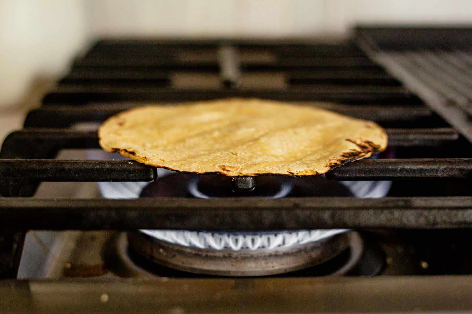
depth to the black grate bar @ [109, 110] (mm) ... 398
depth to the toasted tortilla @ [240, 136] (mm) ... 357
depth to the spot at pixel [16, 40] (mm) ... 423
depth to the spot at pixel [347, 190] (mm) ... 356
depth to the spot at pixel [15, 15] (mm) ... 425
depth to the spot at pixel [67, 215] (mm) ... 268
